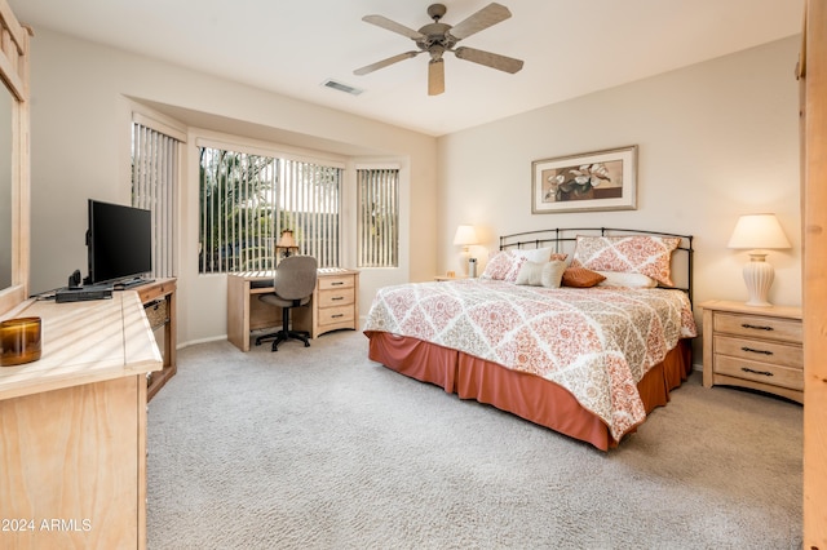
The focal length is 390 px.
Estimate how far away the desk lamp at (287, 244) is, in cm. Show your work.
Opposite edges: (287, 228), (287, 257)
Real span ≈ 33.9 cm
Span in the image = 257 - 228 = 29 px
Depth = focal length * real span / span in the image = 390 * 33.9 / 29 = 455.9 cm
